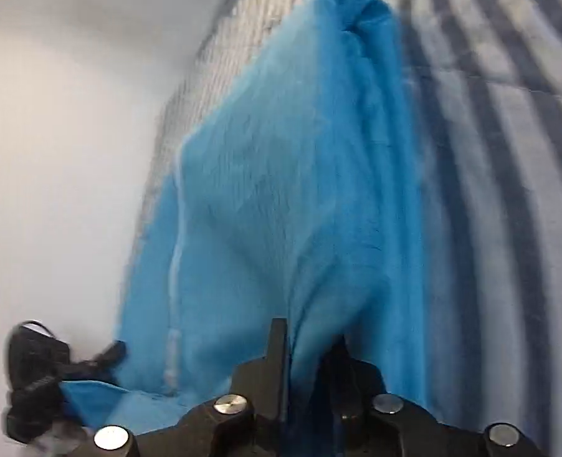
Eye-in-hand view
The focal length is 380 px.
<question>Please tell me the depth of the spot at pixel <296, 141> as seen from the camera.
1. 22.3 centimetres 2. 8.9 centimetres 3. 14.1 centimetres 4. 35.3 centimetres</question>
<answer>3.</answer>
<question>Tell me the distance between the camera and the spot at pixel <546, 64>.
1. 10.3 centimetres 2. 22.3 centimetres</question>
<answer>1.</answer>
<question>What depth would a depth sensor at the camera report for the spot at pixel <178, 49>?
1. 92.4 centimetres 2. 181.3 centimetres</question>
<answer>1.</answer>
<question>Kindly provide the distance between the spot at pixel <58, 93> and the spot at pixel <541, 348>.
1. 56.1 centimetres 2. 89.3 centimetres 3. 142.1 centimetres</question>
<answer>2.</answer>
<question>The spot at pixel <441, 269> closer than 20 centimetres to the lens?
1. Yes 2. No</question>
<answer>1.</answer>
<question>Estimate depth: the spot at pixel <392, 61>.
1. 4.3 centimetres 2. 8.4 centimetres 3. 16.5 centimetres 4. 2.2 centimetres</question>
<answer>3.</answer>
<question>Tell me the distance between the camera and the spot at pixel <541, 348>.
1. 64.2 centimetres 2. 16.9 centimetres 3. 8.6 centimetres 4. 32.9 centimetres</question>
<answer>3.</answer>
<question>What's the range from the camera to the spot at pixel <58, 93>?
1. 620.2 centimetres 2. 300.3 centimetres 3. 70.4 centimetres 4. 145.4 centimetres</question>
<answer>3.</answer>
